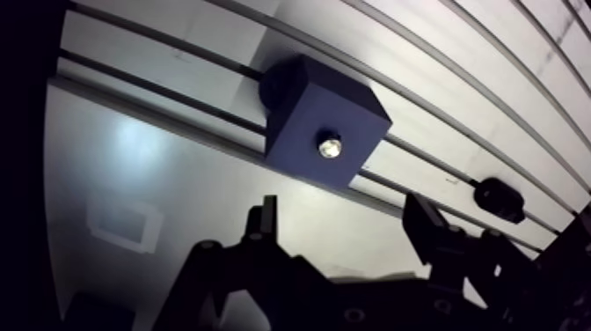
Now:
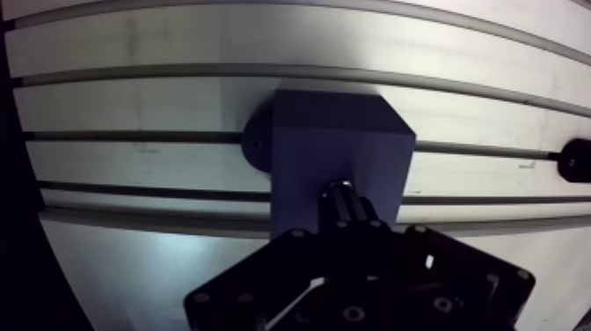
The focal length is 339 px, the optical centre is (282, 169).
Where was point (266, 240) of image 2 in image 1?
[246, 163]
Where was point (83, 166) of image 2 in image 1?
[115, 51]
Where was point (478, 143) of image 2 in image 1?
[422, 149]
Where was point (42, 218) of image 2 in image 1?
[50, 84]
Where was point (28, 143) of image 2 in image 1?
[69, 13]
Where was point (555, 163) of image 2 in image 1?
[473, 188]
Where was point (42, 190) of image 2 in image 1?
[60, 58]
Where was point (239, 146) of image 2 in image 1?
[257, 83]
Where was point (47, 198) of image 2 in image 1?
[61, 67]
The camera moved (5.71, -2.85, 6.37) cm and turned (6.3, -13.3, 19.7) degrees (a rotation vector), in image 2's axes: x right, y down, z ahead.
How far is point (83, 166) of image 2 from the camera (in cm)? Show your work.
In image 1: (115, 51)
Lens distortion: too large to triangulate
Estimated depth ≈ 25.3 cm
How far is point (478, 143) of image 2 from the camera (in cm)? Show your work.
In image 1: (422, 149)
Lens distortion: too large to triangulate
Estimated depth ≈ 24.3 cm
